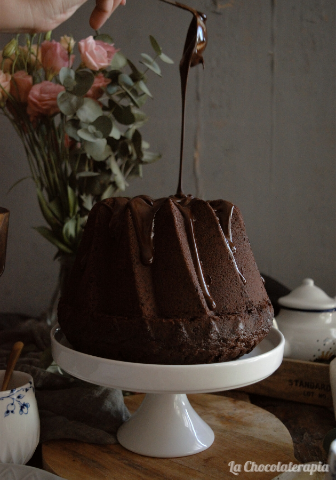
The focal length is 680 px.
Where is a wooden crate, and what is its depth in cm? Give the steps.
Location: (296, 383)
Edge pixels: (239, 389), (329, 383)
Apparent size = √((329 − 239)² + (389 − 383)²) = 90 px
Physical size ≈ 12.9 cm
Depth = focal length × physical size / apparent size = 680 × 12.9 / 90 = 97.5 cm
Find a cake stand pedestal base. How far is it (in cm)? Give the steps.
Location: (166, 428)
Edge pixels: (120, 428), (212, 430)
Apparent size = √((212 − 120)² + (430 − 428)²) = 92 px
Physical size ≈ 11.2 cm
Depth = focal length × physical size / apparent size = 680 × 11.2 / 92 = 82.8 cm
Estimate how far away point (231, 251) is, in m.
0.787
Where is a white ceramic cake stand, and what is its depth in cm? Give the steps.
Location: (168, 392)
Edge pixels: (61, 367), (280, 364)
Apparent size = √((280 − 61)² + (367 − 364)²) = 219 px
Physical size ≈ 24.5 cm
Depth = focal length × physical size / apparent size = 680 × 24.5 / 219 = 76.1 cm
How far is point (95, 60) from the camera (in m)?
0.897
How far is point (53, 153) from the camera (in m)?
0.951
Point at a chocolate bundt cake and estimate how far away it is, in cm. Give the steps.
Location: (165, 284)
Edge pixels: (71, 280), (263, 287)
Apparent size = √((263 − 71)² + (287 − 280)²) = 192 px
Physical size ≈ 21.7 cm
Depth = focal length × physical size / apparent size = 680 × 21.7 / 192 = 76.9 cm
